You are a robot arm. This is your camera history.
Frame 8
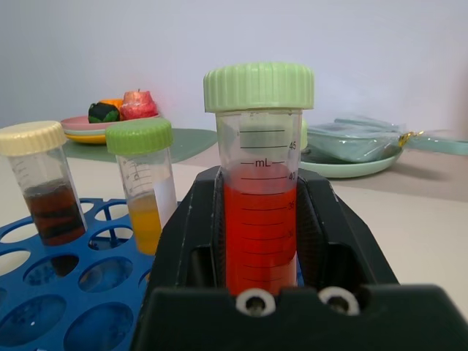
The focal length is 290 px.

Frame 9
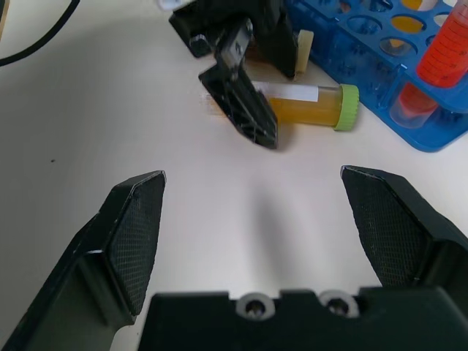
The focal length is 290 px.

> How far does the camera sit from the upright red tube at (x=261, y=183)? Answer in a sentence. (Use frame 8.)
I'd estimate 3.3 inches.
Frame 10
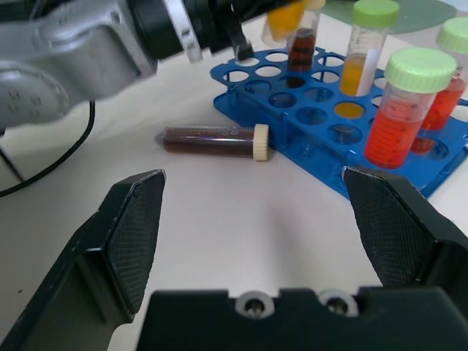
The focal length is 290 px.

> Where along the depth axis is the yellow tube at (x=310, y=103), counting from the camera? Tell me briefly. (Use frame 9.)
Roughly 8.0 inches.
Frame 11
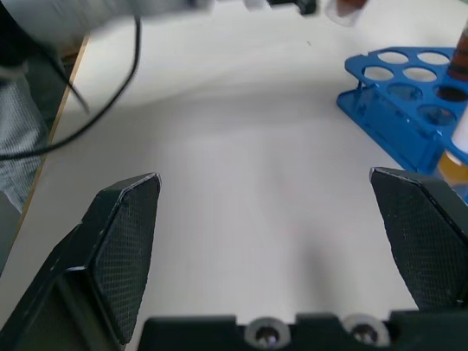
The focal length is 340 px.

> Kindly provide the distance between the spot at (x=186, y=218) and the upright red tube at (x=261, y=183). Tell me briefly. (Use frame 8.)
1.0 inches
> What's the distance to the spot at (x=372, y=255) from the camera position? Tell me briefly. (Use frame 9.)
Looks like 3.4 inches.
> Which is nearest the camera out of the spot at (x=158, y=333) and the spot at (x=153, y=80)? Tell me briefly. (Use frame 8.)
Looks like the spot at (x=158, y=333).
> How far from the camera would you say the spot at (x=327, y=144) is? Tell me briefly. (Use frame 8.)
About 14.9 inches from the camera.
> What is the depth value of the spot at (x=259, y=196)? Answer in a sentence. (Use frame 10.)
The spot at (x=259, y=196) sits about 9.7 inches away.
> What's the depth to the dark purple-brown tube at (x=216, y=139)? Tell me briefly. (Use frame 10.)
Approximately 10.8 inches.
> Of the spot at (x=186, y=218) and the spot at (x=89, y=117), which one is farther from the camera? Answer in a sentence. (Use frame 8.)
It's the spot at (x=89, y=117).
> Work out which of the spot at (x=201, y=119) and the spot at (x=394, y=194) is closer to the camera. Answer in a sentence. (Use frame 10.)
The spot at (x=394, y=194) is in front.
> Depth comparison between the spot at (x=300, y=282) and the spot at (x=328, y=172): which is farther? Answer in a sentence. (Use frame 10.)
The spot at (x=328, y=172) is further.
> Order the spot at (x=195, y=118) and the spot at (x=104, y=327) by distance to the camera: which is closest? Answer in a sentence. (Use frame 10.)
The spot at (x=104, y=327) is the nearer one.
